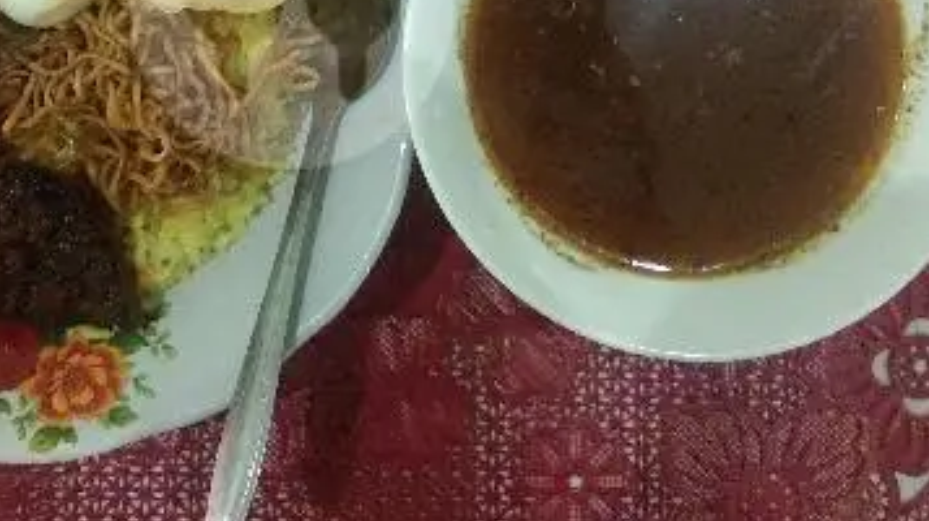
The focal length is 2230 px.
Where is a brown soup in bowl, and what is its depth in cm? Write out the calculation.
Location: (683, 58)
Edges: (469, 6), (896, 105)
Apparent span = sqrt((896 - 469)^2 + (105 - 6)^2) = 438 px
Real span: about 11.8 cm
Distance from the camera = focal length * real span / apparent span = 2230 * 11.8 / 438 = 60.1 cm
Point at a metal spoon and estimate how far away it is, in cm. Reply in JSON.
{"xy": [347, 79], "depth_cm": 63.3}
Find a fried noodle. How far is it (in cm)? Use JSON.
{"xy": [40, 92], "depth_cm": 64.5}
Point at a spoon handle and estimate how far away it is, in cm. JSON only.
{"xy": [269, 342], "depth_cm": 61.6}
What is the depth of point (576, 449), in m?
0.649
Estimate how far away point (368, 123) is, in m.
0.629
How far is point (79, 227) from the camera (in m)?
0.619
